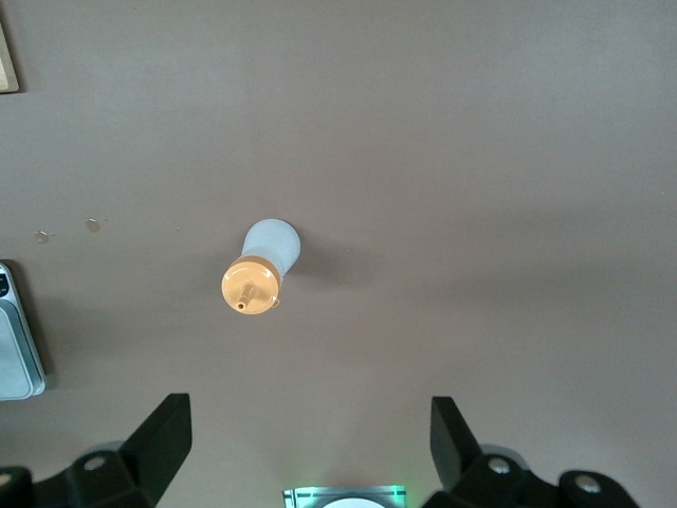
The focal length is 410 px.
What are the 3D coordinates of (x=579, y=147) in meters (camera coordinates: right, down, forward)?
(0.283, -0.129, 0.483)

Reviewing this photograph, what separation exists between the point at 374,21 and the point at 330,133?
13.0 cm

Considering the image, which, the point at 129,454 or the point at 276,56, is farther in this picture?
the point at 276,56

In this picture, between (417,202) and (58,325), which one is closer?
(417,202)

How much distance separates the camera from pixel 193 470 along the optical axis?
2.112 feet

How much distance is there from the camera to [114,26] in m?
0.459

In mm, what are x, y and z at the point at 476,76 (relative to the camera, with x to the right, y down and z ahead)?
(154, -204, 464)

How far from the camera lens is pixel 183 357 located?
22.94 inches

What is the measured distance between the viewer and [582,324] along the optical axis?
0.550 meters

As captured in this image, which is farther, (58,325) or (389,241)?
(58,325)

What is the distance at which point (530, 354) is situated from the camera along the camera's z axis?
56.5 centimetres

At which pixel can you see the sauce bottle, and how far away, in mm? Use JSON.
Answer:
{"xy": [259, 270], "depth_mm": 371}

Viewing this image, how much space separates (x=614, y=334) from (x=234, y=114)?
574 millimetres

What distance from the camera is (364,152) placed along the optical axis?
492 mm

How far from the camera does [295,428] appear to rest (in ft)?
2.012

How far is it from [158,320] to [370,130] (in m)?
0.383

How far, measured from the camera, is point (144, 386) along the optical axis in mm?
600

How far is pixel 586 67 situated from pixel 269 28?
360 millimetres
